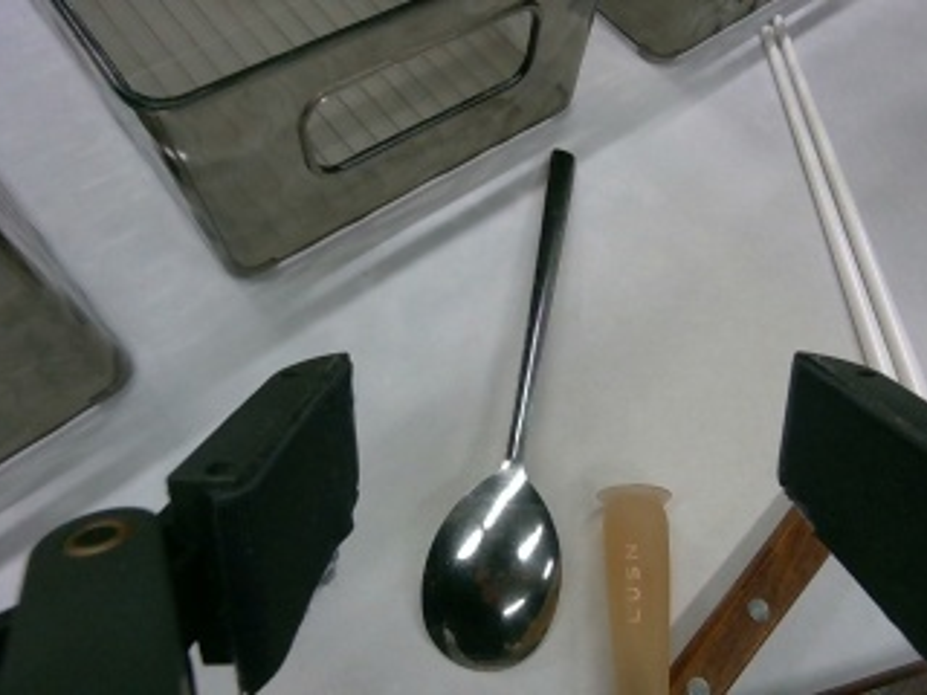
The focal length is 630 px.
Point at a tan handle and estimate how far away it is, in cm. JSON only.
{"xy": [638, 577], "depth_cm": 16.5}
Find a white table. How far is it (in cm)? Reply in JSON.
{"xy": [690, 273], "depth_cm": 23.0}
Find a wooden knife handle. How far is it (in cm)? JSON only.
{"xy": [745, 609], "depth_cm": 17.3}
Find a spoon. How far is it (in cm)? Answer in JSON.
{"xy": [505, 502], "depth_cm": 17.6}
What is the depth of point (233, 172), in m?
0.164
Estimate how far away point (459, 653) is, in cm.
16.7
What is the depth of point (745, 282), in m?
0.231
